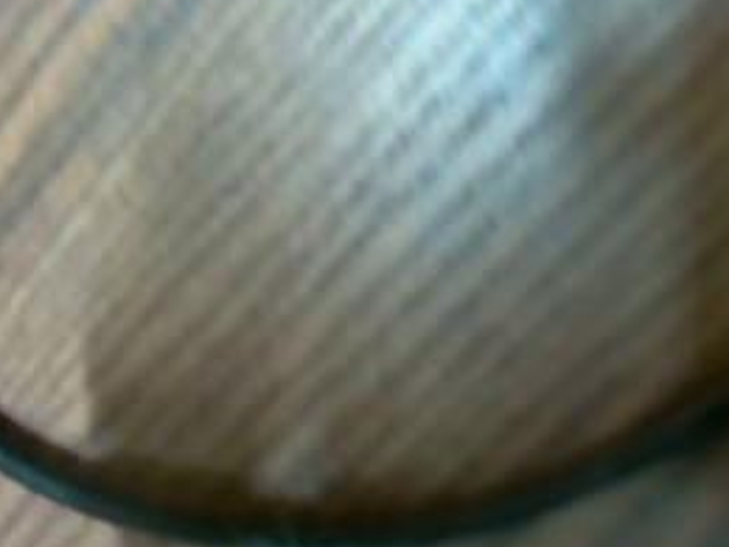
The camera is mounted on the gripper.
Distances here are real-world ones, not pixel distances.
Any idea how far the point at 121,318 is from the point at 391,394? 3.9 centimeters
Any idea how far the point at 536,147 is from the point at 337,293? 3.1 centimeters
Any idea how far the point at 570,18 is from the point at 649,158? 1.8 centimeters
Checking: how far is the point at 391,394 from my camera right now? 11.4 centimeters
